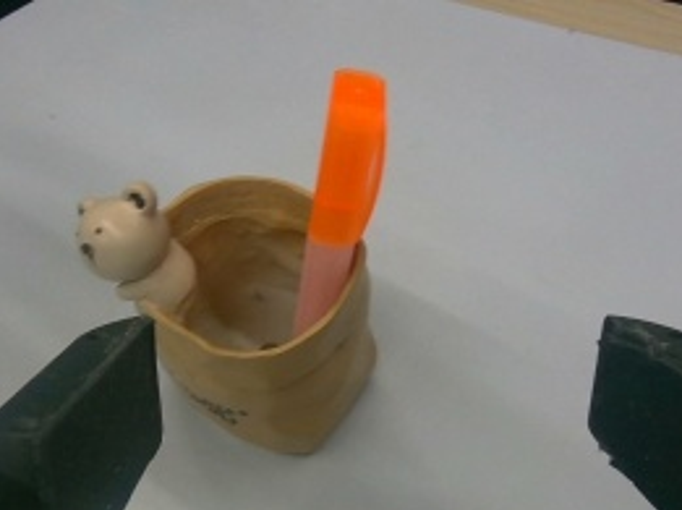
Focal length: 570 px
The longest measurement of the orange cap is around 0.044 meters.
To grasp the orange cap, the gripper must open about 0.016 meters.
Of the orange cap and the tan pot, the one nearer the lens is the orange cap.
